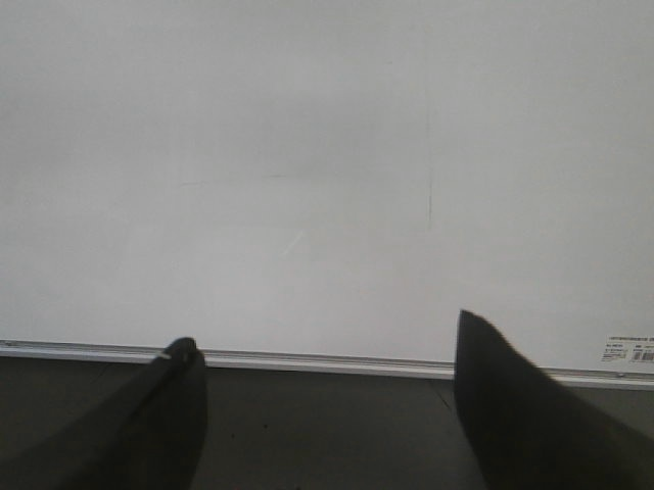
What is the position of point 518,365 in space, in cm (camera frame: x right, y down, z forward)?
(3.6, 2.4, 9.3)

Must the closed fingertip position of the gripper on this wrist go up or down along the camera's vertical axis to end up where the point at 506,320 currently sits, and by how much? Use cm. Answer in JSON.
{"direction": "down", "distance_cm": 3.7}

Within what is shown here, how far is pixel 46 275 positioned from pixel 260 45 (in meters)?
0.25

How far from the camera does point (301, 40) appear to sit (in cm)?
31.2

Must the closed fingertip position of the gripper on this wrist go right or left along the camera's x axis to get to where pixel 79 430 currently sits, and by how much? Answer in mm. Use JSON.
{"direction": "left", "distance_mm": 40}

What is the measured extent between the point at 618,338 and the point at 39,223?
18.02 inches

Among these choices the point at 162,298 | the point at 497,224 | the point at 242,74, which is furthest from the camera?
the point at 162,298

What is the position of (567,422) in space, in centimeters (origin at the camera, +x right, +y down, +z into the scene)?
(3.6, 2.8, 7.5)

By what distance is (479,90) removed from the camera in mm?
321

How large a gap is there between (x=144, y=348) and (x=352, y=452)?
70.0 cm

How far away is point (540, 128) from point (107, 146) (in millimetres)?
291

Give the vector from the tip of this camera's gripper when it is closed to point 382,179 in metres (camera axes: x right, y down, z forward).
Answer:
(0.038, -0.070, 0.235)

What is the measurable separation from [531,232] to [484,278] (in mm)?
48

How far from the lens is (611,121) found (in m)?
0.33

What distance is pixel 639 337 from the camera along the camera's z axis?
40.0 centimetres

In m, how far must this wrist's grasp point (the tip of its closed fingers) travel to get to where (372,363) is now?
0.32

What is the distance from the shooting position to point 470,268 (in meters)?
0.38

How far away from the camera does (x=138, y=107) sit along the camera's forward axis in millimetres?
338

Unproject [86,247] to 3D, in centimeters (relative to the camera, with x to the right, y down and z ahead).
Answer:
(-18.4, 1.1, 39.2)

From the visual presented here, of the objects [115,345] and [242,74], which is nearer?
[242,74]

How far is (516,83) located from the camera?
1.041ft

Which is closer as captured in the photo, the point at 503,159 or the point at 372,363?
the point at 503,159

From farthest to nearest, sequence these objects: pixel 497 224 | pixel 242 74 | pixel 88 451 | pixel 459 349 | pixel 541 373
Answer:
pixel 497 224, pixel 242 74, pixel 459 349, pixel 541 373, pixel 88 451

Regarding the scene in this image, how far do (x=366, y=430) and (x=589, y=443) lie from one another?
1.04 metres

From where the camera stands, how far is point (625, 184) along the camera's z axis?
343 mm

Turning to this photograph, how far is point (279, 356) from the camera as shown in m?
0.43

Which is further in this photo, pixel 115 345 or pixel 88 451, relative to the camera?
pixel 115 345
